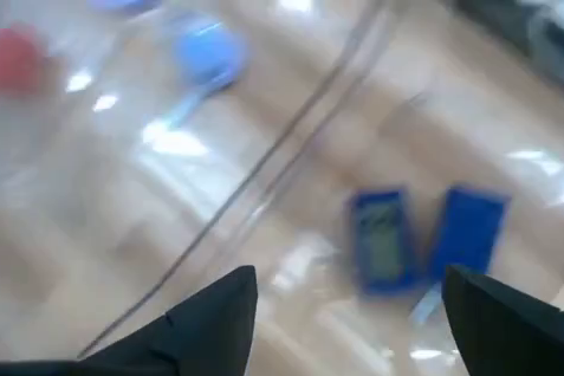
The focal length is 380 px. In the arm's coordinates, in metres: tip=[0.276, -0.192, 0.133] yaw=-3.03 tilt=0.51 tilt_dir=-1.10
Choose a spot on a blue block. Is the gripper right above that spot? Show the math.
Blue block: at (386, 255)
Spot straight below the gripper: (377, 266)
Gap right in the image ≈ 0.005 m
Gap up in the image ≈ 0.006 m
Image right, in the arm's axes = (cos(yaw), sin(yaw)) = (cos(-3.03), sin(-3.03)) = (-0.994, -0.111)
Image up, in the arm's axes = (-sin(yaw), cos(yaw)) = (0.111, -0.994)
Move = gap right · image right + gap up · image up = 0.005 · (-0.994, -0.111) + 0.006 · (0.111, -0.994) = (-0.004, -0.007) m
Goal = tip + move = (0.276, -0.192) + (-0.004, -0.007) = (0.272, -0.199) m
Length of the move = √((-0.004)² + (-0.007)²) = 0.008 m
Lined up (within 0.02 m)? 0.008 < 0.02, so yes
